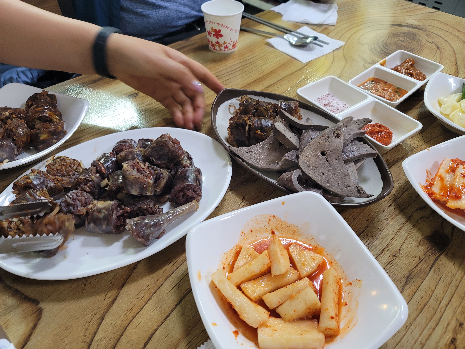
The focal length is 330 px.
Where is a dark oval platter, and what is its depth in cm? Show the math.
Pixel: (318, 119)
Edge pixels: (213, 104), (390, 190)
Size in the image = √((390 − 213)² + (190 − 104)²) = 197 px
Physical size ≈ 22.8 cm
Distance = focal length × physical size ÷ size in the image = 330 × 22.8 ÷ 197 = 38.2 cm
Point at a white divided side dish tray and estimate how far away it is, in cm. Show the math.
Pixel: (362, 109)
Edge pixels: (309, 84), (414, 134)
Size in the image = √((414 − 309)² + (134 − 84)²) = 116 px
Physical size ≈ 15.1 cm
Distance = focal length × physical size ÷ size in the image = 330 × 15.1 ÷ 116 = 43.0 cm
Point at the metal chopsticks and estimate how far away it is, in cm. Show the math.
Pixel: (278, 27)
Edge pixels: (242, 14), (329, 44)
Size in the image = √((329 − 242)² + (44 − 14)²) = 92 px
Physical size ≈ 17.5 cm
Distance = focal length × physical size ÷ size in the image = 330 × 17.5 ÷ 92 = 62.8 cm
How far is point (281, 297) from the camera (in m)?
0.24
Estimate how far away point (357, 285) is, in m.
0.25
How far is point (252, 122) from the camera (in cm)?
36.9
